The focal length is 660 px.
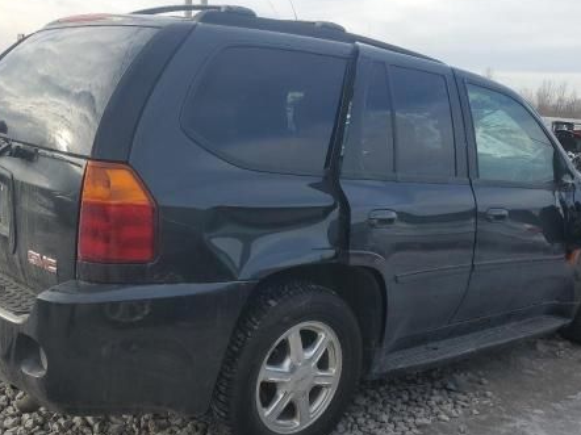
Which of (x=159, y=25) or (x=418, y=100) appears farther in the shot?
(x=418, y=100)

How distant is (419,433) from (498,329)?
96 centimetres

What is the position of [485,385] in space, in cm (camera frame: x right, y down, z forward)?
(117, 101, 391)

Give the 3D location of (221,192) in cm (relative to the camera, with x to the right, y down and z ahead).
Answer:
(-26, -9, 247)

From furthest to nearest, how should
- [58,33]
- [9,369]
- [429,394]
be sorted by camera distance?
[429,394], [58,33], [9,369]

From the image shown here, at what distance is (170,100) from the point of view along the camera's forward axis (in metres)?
2.42

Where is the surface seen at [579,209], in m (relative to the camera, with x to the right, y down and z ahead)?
(1.87, -0.05, 4.27)

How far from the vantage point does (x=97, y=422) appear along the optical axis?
3.07m

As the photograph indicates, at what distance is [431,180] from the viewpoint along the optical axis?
3293mm

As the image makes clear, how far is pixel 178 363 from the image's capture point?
2.43m

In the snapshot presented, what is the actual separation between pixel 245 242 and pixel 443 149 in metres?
1.40

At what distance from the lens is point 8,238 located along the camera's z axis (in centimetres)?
268

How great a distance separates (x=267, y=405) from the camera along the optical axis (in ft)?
9.24

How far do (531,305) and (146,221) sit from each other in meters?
2.72

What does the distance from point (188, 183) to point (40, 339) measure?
0.75 m

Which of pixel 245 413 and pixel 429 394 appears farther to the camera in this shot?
pixel 429 394

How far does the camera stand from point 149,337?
2.33 meters

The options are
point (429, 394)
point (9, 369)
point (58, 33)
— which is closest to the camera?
point (9, 369)

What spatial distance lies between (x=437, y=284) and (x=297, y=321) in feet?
3.00

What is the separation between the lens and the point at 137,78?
2.42 meters

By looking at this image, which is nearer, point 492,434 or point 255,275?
point 255,275

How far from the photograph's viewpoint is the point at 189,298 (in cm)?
238

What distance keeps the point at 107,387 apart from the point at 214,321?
45 centimetres
